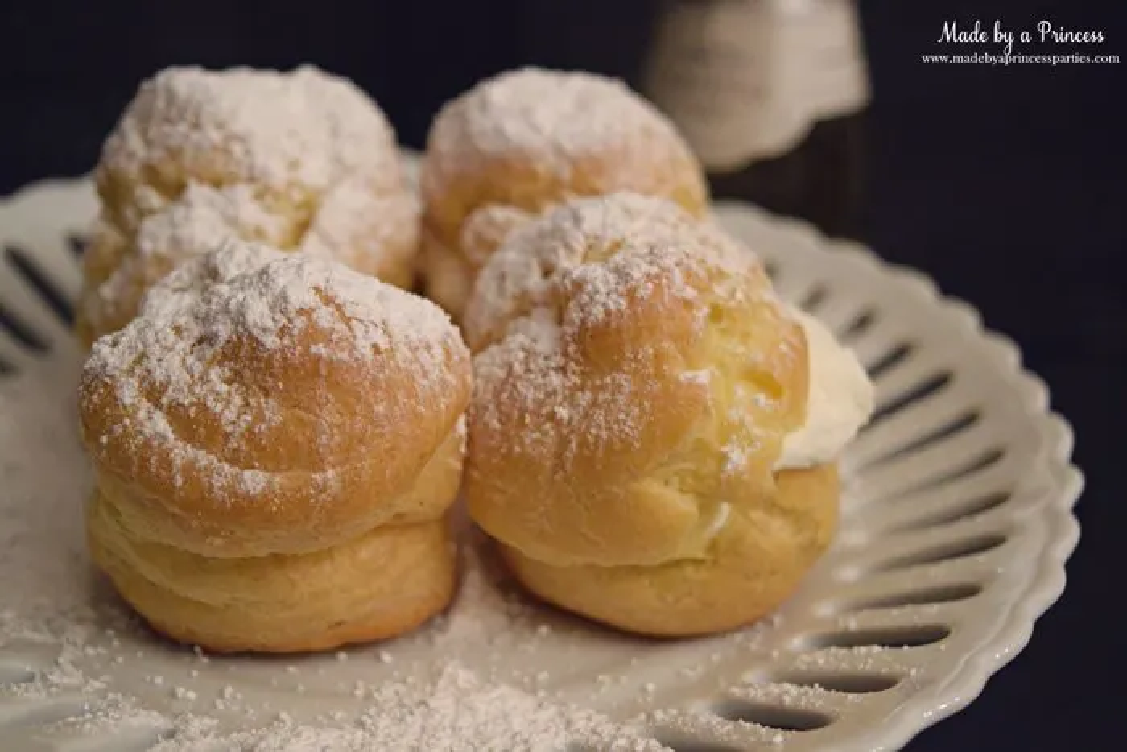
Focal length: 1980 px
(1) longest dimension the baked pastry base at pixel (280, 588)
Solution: 0.053 m
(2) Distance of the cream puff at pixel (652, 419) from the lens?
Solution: 0.302 m
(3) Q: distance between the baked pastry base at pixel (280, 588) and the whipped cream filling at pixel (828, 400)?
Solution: 0.093 m
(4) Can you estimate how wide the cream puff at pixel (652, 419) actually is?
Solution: 0.062 m
